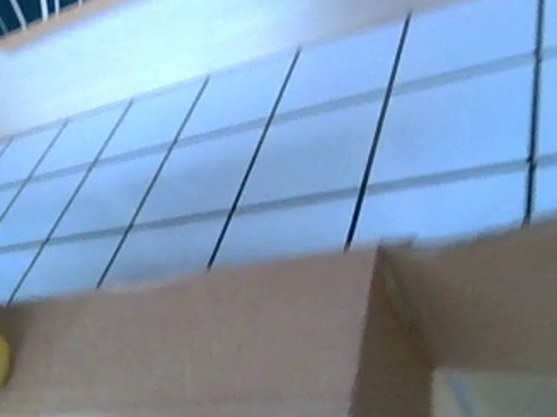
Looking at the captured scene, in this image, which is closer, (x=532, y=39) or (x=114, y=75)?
(x=532, y=39)

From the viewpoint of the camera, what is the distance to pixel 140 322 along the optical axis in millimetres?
187

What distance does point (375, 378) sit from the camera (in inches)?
5.89

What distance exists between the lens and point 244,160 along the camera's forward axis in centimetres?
51.7

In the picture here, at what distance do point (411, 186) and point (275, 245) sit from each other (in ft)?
0.30

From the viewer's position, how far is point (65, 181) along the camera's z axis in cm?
64.5

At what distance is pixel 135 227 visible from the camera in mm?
522

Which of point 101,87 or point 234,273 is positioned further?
point 101,87

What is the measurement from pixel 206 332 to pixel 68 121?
628 millimetres

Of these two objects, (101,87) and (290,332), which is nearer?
(290,332)

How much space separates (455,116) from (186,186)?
0.689ft

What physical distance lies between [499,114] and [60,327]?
30.8 cm

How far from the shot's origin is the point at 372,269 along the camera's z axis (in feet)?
0.52

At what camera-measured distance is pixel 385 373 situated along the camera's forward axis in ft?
0.51

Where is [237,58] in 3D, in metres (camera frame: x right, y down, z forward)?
(-0.038, -0.138, 0.629)

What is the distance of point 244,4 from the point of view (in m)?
0.59

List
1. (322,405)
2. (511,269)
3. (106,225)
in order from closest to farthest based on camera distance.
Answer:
1. (322,405)
2. (511,269)
3. (106,225)

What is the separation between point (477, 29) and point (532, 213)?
0.19 m

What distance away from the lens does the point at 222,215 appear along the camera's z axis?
47.8 centimetres

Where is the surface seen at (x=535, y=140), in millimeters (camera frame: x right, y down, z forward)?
(143, -38, 389)

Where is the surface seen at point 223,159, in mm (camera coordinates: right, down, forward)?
(-43, -38, 532)

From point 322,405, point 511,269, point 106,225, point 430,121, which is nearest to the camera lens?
point 322,405

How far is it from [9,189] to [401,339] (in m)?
0.61
